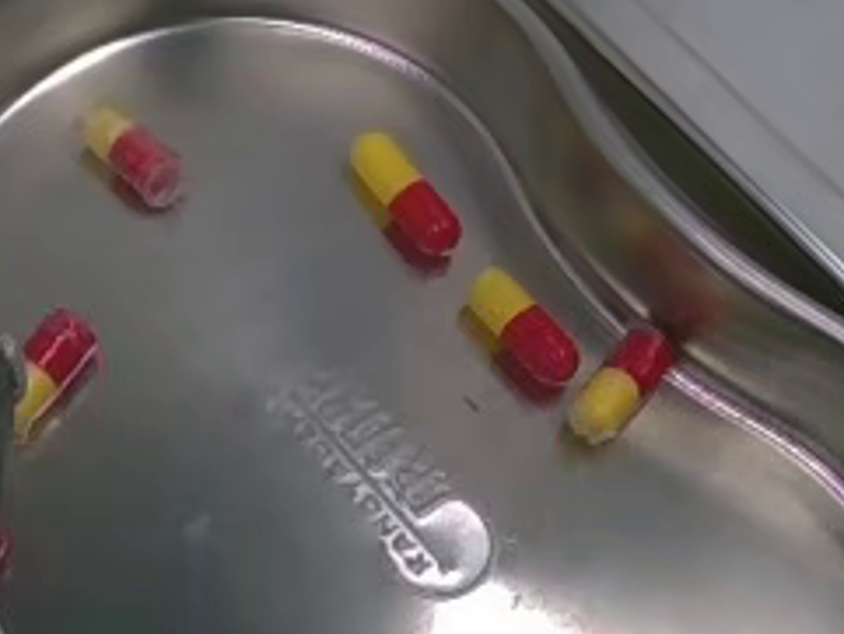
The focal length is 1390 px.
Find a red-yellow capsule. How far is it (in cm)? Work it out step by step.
Pixel: (523, 334)
Opposite edges: (473, 287), (570, 384)
Apparent size = sqrt((570 - 473)^2 + (384 - 287)^2) = 137 px
Physical size ≈ 2.0 cm
Distance from the camera = focal length * physical size / apparent size = 1390 * 2.0 / 137 = 20.3 cm
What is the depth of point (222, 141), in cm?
21.5
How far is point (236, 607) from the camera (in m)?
0.18
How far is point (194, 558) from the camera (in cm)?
18.1
